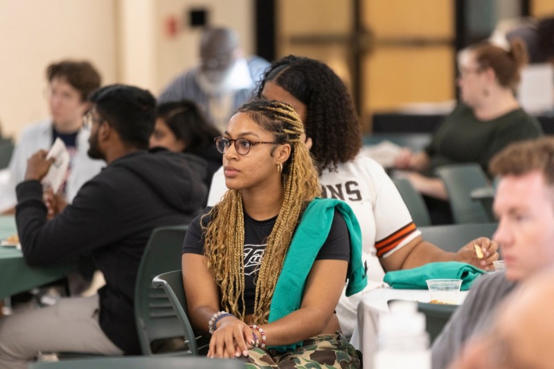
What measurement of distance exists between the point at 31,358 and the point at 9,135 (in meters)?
9.59

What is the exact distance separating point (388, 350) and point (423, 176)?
27.5ft

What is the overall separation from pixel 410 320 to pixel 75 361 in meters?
0.75

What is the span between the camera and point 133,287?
6.18 meters

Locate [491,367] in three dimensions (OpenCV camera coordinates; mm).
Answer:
(265, 227, 2173)

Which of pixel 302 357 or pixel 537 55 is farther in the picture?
pixel 537 55

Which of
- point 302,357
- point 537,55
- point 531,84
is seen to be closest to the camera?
point 302,357

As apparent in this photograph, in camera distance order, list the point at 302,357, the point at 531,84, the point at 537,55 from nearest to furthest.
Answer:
the point at 302,357 → the point at 531,84 → the point at 537,55

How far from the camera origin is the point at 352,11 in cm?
2209

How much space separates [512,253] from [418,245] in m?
2.58

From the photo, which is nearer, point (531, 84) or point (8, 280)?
point (8, 280)

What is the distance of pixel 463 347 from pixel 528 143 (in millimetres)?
433

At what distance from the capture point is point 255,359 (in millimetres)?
4283

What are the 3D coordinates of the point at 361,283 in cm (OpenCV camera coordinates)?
(23, 27, 485)

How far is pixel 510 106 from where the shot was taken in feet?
33.2

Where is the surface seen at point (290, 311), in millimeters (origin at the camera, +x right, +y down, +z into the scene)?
(36, 334, 4623)

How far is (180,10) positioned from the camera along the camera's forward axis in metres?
19.2

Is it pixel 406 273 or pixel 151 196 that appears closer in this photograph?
pixel 406 273

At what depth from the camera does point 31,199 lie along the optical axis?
6382 millimetres

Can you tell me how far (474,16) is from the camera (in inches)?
910

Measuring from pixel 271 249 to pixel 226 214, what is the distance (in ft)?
0.67

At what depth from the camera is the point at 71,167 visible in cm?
889

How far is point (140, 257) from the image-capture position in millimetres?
6274
